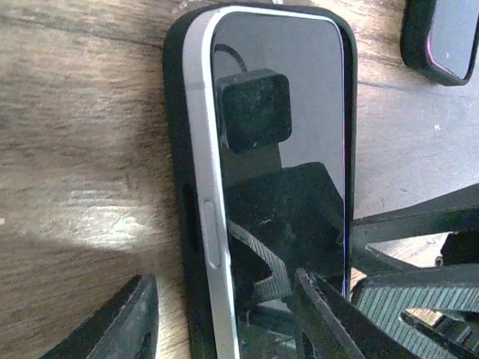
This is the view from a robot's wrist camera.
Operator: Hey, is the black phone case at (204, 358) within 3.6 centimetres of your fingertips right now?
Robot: yes
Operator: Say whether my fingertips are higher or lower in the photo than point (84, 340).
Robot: higher
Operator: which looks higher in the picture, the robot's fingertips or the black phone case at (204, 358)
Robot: the robot's fingertips
